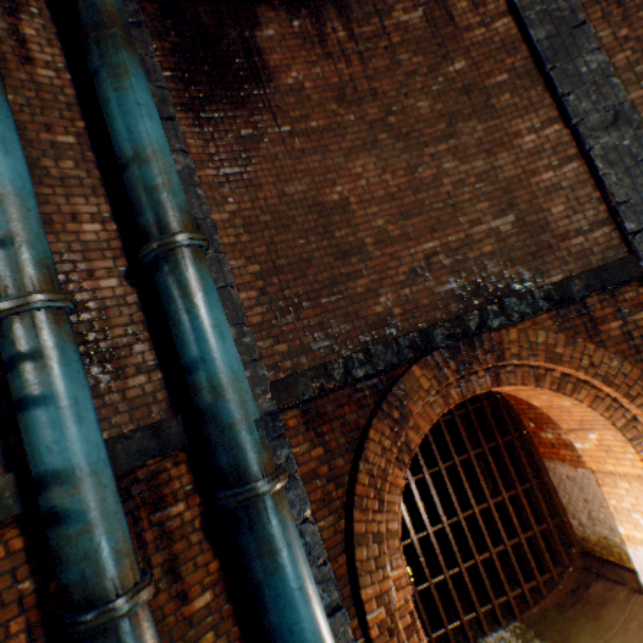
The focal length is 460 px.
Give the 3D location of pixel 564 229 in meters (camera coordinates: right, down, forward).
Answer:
(3.04, -1.16, 6.06)

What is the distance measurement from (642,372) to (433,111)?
408 cm

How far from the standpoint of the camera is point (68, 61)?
4.37 metres

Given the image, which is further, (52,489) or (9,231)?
(9,231)

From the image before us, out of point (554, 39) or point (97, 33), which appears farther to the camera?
point (554, 39)

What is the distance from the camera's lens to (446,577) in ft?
25.7

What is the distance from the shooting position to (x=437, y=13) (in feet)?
20.9

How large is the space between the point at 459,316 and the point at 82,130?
4.55 meters

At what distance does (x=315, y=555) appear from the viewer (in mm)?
4234

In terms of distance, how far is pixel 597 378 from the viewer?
5748 mm

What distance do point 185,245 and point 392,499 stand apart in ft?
11.1

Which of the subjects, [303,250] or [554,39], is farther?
[554,39]

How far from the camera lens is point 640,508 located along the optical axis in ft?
20.0

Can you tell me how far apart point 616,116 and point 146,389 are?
6.34 m

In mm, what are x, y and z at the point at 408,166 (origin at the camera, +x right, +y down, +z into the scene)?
(1099, -2000, 5986)

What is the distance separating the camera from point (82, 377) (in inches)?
121

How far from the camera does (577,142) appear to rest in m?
6.09

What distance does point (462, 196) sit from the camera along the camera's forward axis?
6.04m

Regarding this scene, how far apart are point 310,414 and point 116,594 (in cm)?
245

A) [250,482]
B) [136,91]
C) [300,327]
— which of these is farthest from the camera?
[300,327]

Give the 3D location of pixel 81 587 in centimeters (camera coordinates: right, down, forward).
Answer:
(-145, 160, 272)

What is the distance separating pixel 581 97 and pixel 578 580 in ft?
24.7

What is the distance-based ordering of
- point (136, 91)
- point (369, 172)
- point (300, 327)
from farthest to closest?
1. point (369, 172)
2. point (300, 327)
3. point (136, 91)
